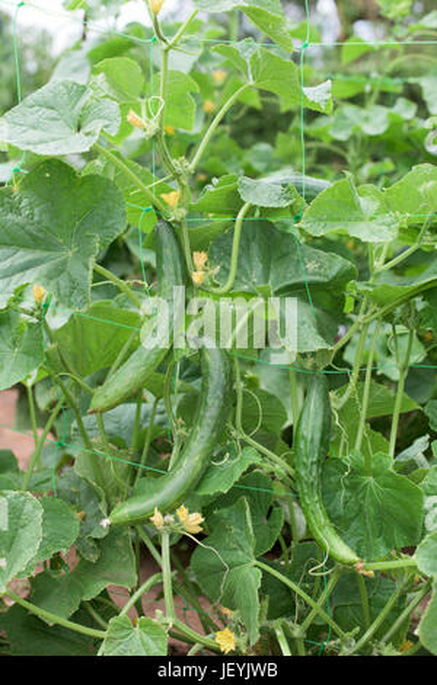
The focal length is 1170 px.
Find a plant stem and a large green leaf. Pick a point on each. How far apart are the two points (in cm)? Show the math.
Plant stem: pixel (366, 391), depth: about 148.1 cm
Large green leaf: pixel (230, 564), depth: about 145.8 cm
Offset in the image plane: about 27.4 cm
Depth offset = 148.1 - 145.8 = 2.3 cm
Distance = sqrt(offset in the image plane^2 + depth offset^2) = sqrt(27.4^2 + 2.3^2) = 27.5 cm
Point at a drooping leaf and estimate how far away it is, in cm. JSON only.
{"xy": [96, 335], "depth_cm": 162.7}
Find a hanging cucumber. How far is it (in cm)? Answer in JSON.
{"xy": [313, 470], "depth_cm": 141.6}
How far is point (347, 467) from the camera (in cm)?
143.6
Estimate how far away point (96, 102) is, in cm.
137.7
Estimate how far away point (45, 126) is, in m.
1.37
